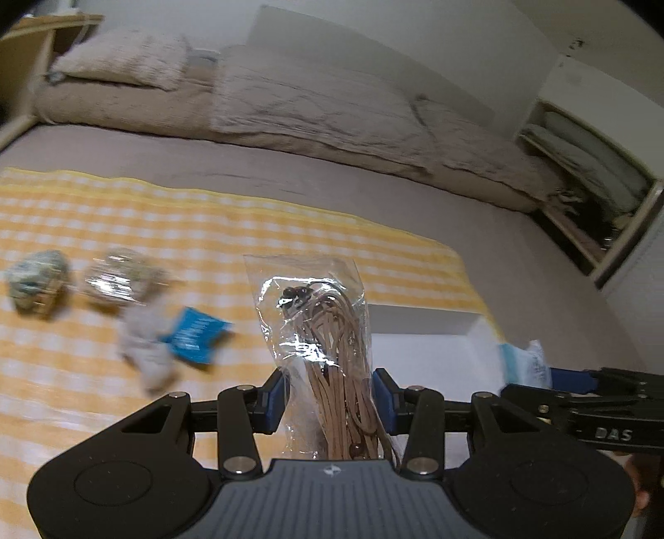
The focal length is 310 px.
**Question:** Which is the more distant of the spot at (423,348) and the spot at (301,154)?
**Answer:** the spot at (301,154)

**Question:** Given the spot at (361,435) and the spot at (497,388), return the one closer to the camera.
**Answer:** the spot at (361,435)

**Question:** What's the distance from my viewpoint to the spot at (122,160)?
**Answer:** approximately 45.6 centimeters

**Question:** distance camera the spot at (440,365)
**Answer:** approximately 39.7 centimeters

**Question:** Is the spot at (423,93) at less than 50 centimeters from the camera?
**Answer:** no

